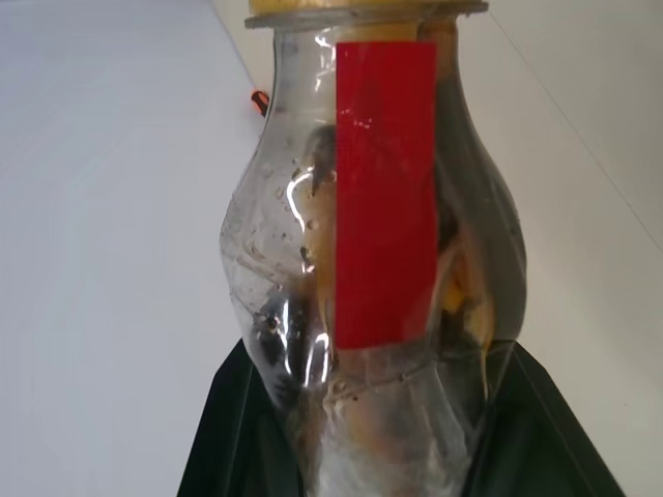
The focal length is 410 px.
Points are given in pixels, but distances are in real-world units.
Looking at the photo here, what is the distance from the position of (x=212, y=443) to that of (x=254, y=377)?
0.012 m

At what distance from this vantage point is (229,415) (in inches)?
2.50

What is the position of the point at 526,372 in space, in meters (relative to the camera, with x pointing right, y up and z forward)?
(0.034, -0.021, 0.071)

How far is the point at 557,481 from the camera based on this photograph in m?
0.061

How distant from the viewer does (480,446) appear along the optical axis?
69mm

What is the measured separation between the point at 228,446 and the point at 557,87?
11.11 inches

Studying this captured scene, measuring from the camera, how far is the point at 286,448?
0.066m

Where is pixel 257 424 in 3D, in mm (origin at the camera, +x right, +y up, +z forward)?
(-11, -27, 63)

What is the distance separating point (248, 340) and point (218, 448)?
2.0 cm

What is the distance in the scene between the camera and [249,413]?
6.3 cm

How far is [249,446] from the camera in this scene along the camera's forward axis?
60 mm

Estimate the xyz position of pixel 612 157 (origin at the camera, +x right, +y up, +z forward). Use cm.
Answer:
(16.7, 5.5, 24.0)

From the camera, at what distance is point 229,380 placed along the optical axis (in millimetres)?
70

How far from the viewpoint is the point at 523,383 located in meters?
0.070

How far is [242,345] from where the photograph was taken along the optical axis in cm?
7.5
